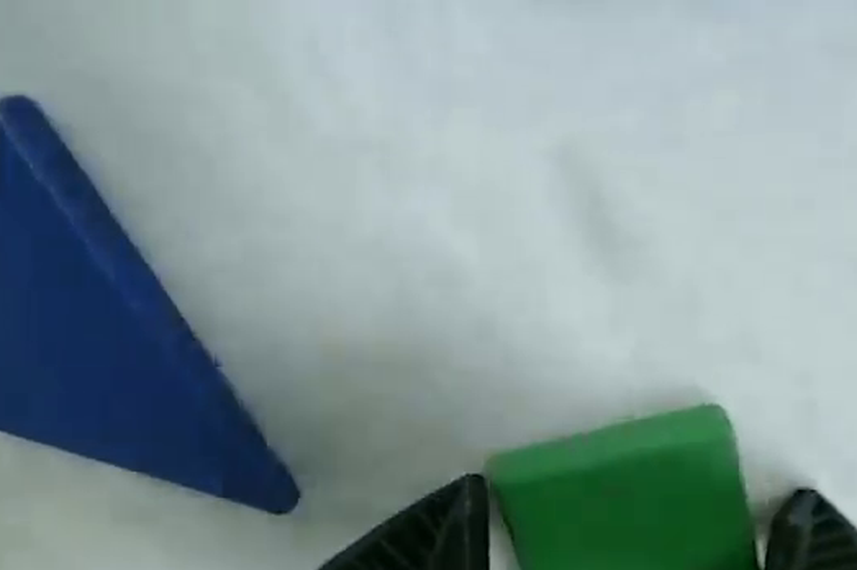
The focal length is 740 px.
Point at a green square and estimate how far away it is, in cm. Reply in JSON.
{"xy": [628, 516], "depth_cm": 11.1}
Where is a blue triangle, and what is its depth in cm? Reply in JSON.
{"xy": [97, 372], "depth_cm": 10.4}
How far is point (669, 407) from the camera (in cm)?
10.9
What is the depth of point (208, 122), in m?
0.10
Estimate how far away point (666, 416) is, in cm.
10.9
